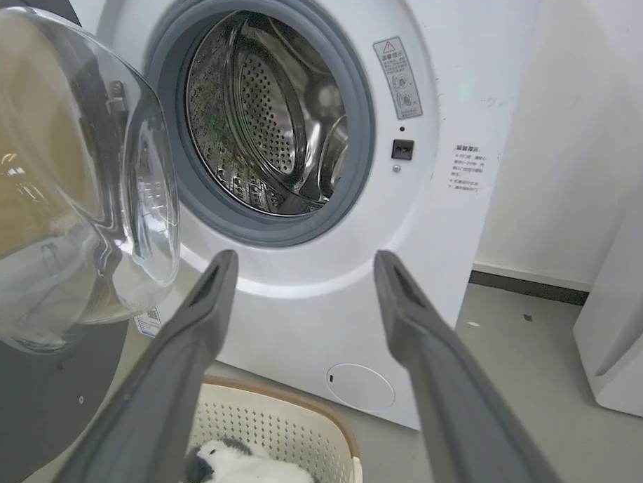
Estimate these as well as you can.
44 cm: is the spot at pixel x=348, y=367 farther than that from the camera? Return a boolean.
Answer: True
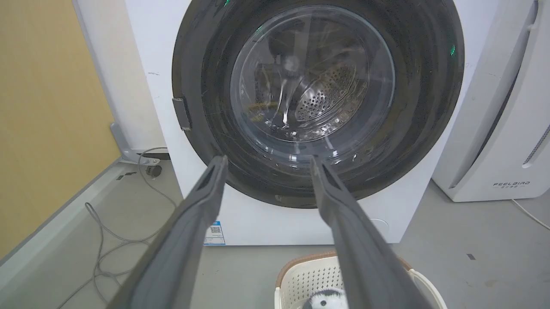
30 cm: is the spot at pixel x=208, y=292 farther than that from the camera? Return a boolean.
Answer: True
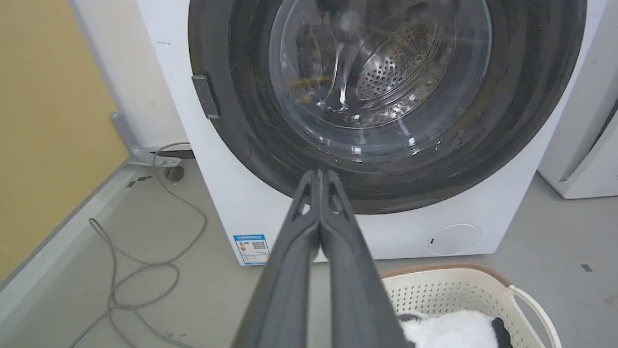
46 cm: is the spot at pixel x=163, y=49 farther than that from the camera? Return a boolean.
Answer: False
